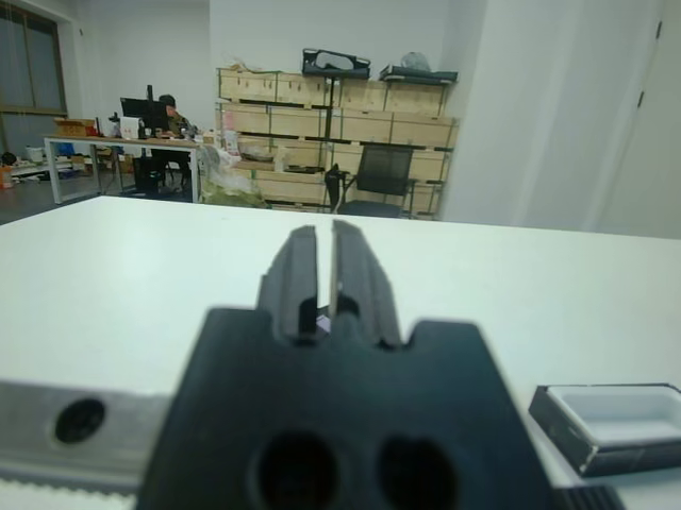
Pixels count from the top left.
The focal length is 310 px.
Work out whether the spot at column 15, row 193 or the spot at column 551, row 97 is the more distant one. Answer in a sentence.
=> The spot at column 15, row 193 is further away.
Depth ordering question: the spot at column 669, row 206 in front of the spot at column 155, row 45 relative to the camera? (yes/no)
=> Yes
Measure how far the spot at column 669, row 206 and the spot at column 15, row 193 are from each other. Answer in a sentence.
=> My estimate is 566 cm.
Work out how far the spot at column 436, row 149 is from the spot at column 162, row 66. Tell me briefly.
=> About 348 cm, straight-line.
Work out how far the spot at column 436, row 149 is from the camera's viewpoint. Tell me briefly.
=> About 279 cm from the camera.
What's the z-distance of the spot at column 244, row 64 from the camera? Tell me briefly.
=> 297 cm from the camera.
